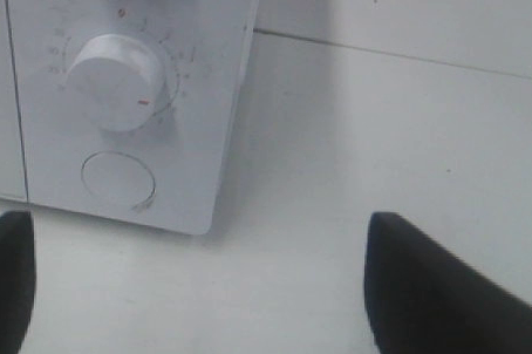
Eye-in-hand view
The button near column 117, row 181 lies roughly 160 mm from the fingertips.
